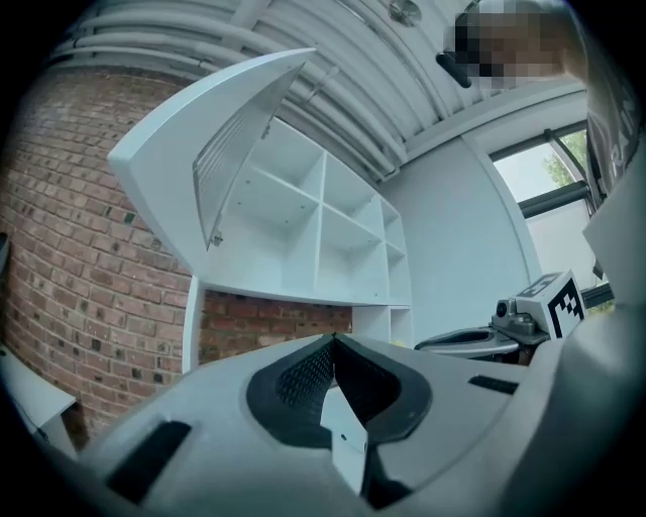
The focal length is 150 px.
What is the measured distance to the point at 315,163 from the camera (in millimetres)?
659

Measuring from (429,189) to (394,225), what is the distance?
60.6cm

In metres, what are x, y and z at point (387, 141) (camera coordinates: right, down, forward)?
(0.486, -0.969, 1.047)

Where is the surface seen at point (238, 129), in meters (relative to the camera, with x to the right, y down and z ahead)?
(-0.117, -0.167, 0.146)

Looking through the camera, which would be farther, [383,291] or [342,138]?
[342,138]

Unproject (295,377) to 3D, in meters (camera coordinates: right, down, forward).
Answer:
(-0.016, 0.057, 0.061)

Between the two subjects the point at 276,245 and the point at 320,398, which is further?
the point at 276,245

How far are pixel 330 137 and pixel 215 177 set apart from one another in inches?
54.87

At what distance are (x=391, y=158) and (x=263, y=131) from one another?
137.5 centimetres

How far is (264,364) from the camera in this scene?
2.48 inches

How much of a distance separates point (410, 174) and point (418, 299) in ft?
4.08

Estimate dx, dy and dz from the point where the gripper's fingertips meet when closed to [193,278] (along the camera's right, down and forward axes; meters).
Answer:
(-0.269, -0.014, 0.126)

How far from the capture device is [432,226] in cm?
110.2

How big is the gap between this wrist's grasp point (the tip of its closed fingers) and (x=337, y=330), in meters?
0.79

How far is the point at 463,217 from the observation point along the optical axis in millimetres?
916

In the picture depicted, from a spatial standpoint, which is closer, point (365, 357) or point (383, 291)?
point (365, 357)

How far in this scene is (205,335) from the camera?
16.81 inches

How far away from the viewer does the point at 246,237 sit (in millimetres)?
545

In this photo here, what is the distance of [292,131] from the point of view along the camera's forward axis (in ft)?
1.73

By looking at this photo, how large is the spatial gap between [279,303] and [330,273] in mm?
297

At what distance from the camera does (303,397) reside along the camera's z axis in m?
0.06

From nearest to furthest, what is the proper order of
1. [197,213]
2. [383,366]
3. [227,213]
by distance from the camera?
[383,366]
[197,213]
[227,213]

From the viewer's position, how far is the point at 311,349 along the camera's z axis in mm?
83

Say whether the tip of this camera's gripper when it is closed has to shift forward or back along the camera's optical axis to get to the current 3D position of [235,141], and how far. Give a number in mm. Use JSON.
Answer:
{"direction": "forward", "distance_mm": 52}

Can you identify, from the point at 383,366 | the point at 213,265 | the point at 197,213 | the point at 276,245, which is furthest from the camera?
the point at 276,245

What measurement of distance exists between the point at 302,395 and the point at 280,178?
82.5 cm

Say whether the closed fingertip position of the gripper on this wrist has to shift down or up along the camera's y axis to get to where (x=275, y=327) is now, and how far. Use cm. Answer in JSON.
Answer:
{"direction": "down", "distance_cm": 25.0}
